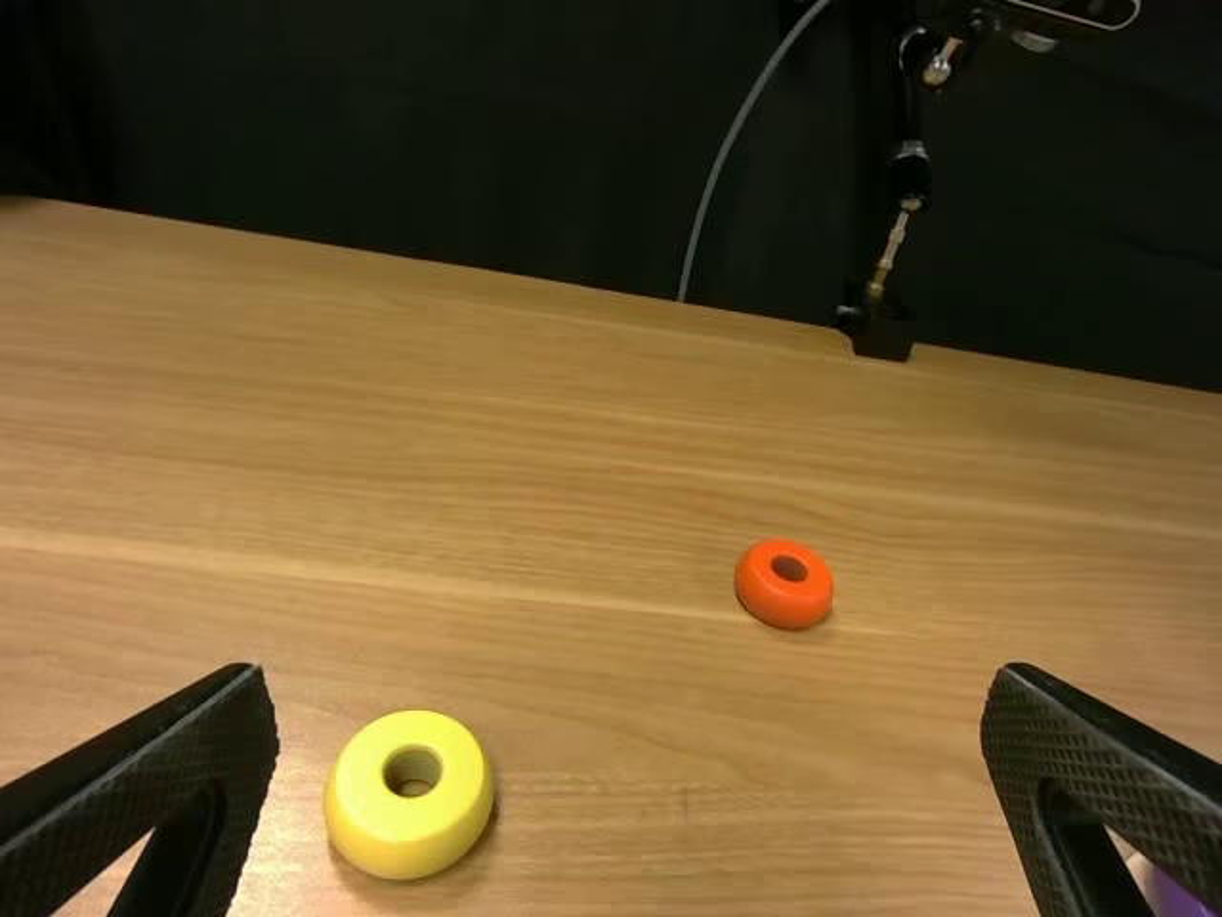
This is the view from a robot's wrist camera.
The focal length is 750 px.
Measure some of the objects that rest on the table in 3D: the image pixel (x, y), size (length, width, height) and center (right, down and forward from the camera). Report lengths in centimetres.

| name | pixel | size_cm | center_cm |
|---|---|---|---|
| yellow ring | [384, 833] | [4.5, 4.3, 2.1] | [-6.0, 10.2, 22.1] |

